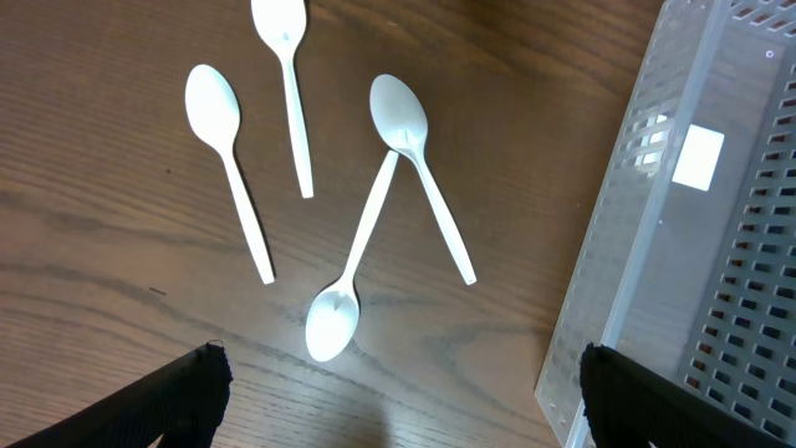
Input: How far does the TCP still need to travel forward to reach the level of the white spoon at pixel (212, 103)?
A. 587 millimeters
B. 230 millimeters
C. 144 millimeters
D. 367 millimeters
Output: B
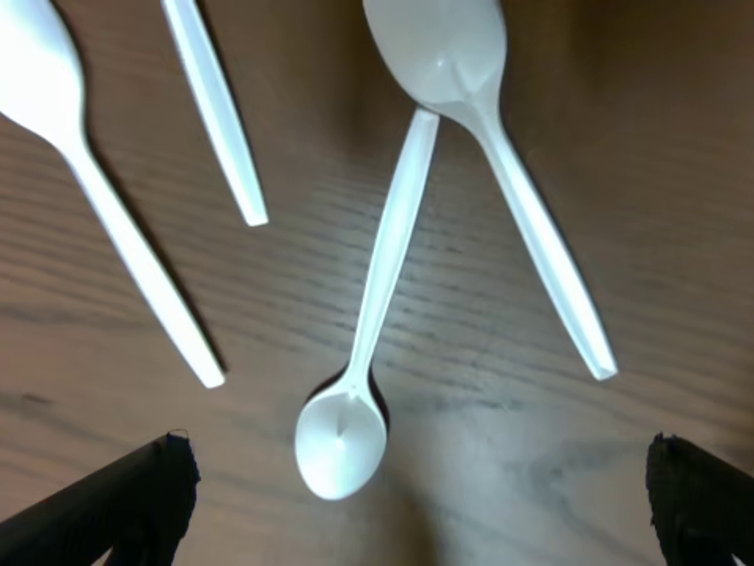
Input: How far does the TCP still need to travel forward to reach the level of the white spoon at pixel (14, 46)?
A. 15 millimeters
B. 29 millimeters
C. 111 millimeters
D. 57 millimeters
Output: C
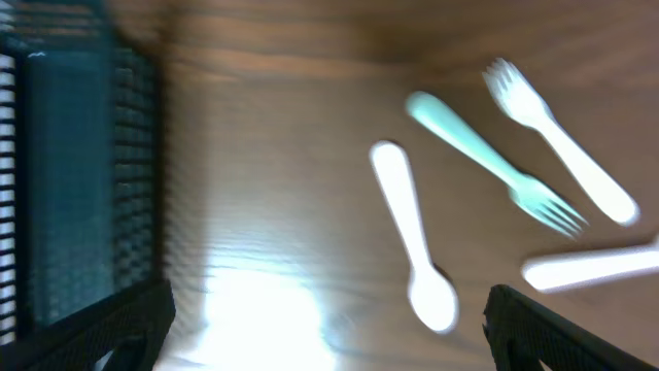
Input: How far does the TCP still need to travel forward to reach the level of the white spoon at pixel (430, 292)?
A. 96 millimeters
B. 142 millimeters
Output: B
